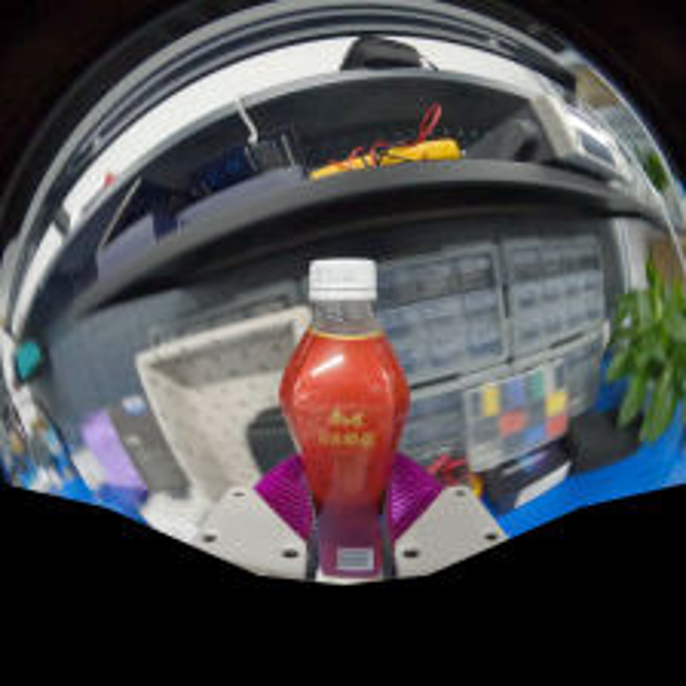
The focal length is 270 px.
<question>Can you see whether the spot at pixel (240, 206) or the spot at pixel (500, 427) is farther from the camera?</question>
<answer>the spot at pixel (500, 427)</answer>
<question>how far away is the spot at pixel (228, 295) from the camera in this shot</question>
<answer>51.8 cm</answer>
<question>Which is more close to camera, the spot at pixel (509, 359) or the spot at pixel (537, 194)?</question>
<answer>the spot at pixel (537, 194)</answer>
